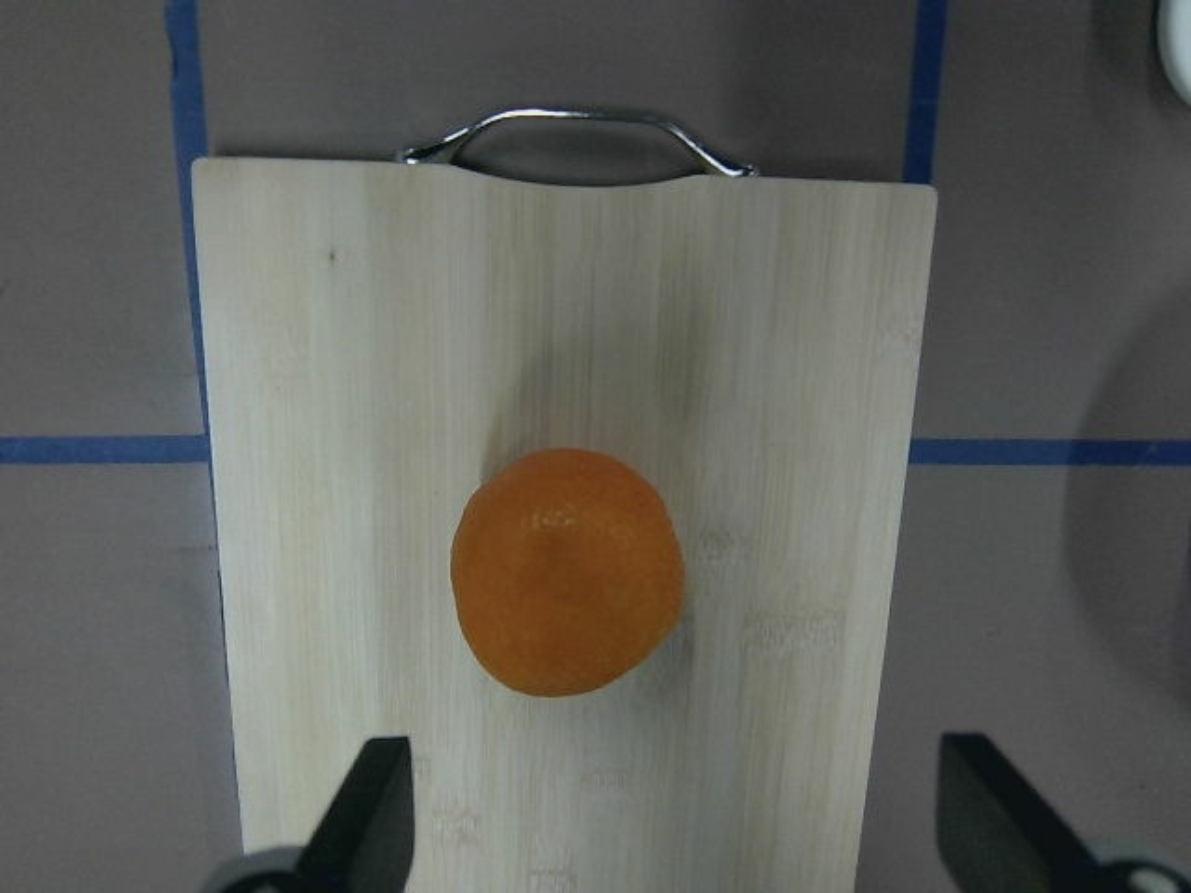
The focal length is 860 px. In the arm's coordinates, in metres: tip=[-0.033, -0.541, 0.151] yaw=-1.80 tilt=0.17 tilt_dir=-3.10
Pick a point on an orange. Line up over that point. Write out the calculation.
Orange: at (564, 549)
Where the gripper would land: (634, 592)
Gap right in the picture ≈ -0.018 m
Gap up in the picture ≈ 0.012 m
Picture right, in the arm's axes = (cos(yaw), sin(yaw)) = (cos(-1.80), sin(-1.80)) = (-0.227, -0.974)
Picture up, in the arm's axes = (-sin(yaw), cos(yaw)) = (0.974, -0.227)
Move = gap right × picture right + gap up × picture up = -0.018 × (-0.227, -0.974) + 0.012 × (0.974, -0.227) = (0.016, 0.015) m
New position = tip + move = (-0.033, -0.541) + (0.016, 0.015) = (-0.017, -0.526) m
Length of the move = √(0.016² + 0.015²) = 0.022 m
Lined up before moving (within 0.02 m)? 0.022 ≥ 0.02, so no
